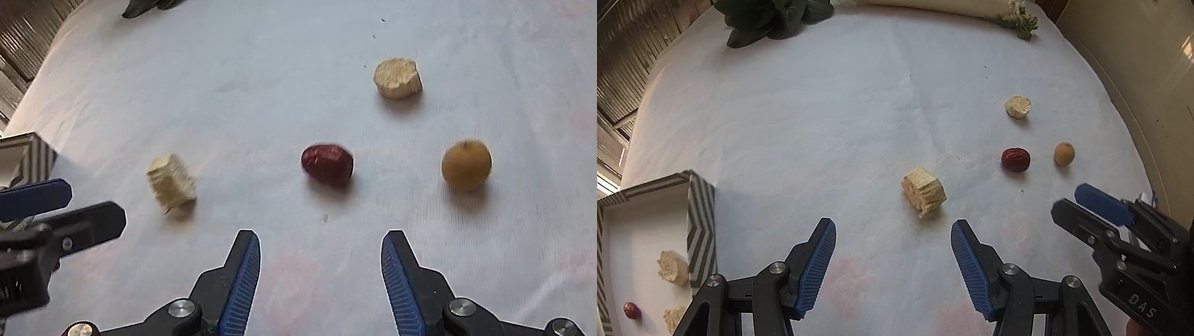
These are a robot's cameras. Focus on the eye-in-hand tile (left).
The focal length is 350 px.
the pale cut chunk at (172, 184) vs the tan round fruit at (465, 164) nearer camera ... the tan round fruit
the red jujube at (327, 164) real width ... 29 mm
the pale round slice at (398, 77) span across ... 27 mm
